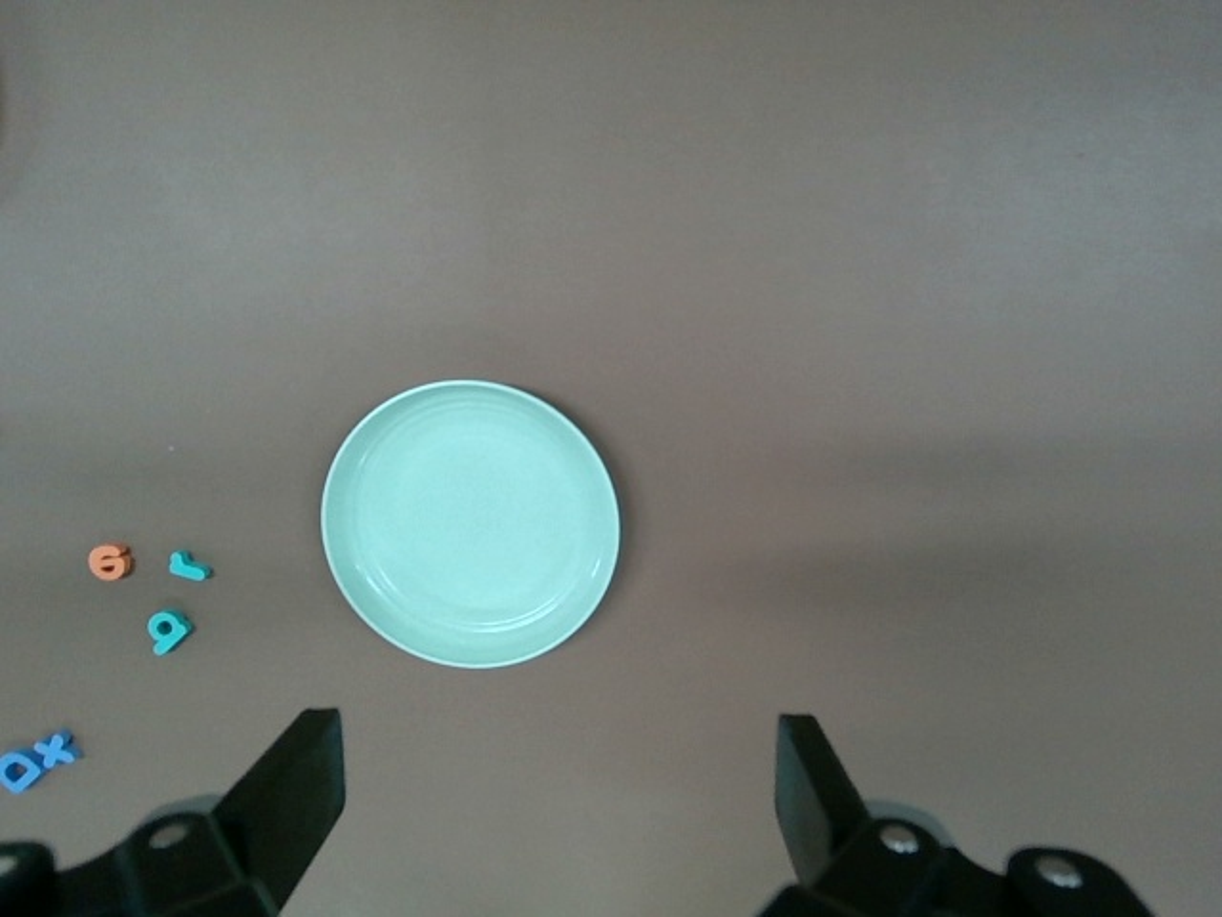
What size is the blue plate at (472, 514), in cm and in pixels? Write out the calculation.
Real span: about 19.7 cm
Edges: (321, 523), (617, 523)
Span in the image = 617 - 321 = 296 px
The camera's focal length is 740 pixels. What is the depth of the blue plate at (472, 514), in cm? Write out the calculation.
Distance from the camera = focal length * real span / span in the image = 740 * 19.7 / 296 = 49.2 cm
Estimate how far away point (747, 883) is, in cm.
56.5
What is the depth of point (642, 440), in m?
0.50
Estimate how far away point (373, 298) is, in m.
0.49
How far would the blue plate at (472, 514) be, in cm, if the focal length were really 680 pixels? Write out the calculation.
Distance from the camera = focal length * real span / span in the image = 680 * 19.7 / 296 = 45.3 cm
